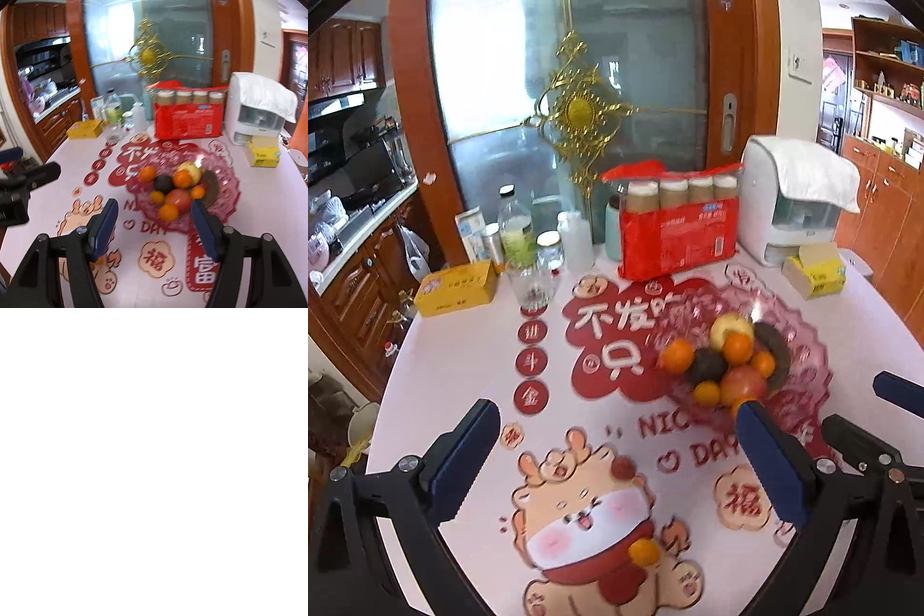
Question: Checking: how far is the table at (x=464, y=350) from my camera right now?
Answer: about 48.0 centimetres

Question: Compute the depth of the yellow box at (x=457, y=289) in camera coordinates.
Answer: about 54.3 centimetres

Question: How far is the small reddish-brown fruit at (x=622, y=469) from me, looking through this camera?
Answer: about 32.3 centimetres

Question: Which of these is closer to the viewer: pixel (x=395, y=245) or the boxy white appliance at (x=789, y=208)?
Answer: the boxy white appliance at (x=789, y=208)

